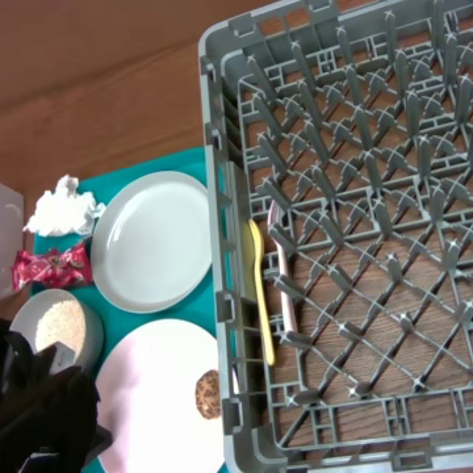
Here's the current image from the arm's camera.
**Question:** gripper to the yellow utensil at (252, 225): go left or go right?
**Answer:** Easy: left.

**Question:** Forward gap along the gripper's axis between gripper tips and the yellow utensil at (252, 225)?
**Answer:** The yellow utensil at (252, 225): 367mm.

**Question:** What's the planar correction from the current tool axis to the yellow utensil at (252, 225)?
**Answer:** You'd move 49mm left and 118mm down.

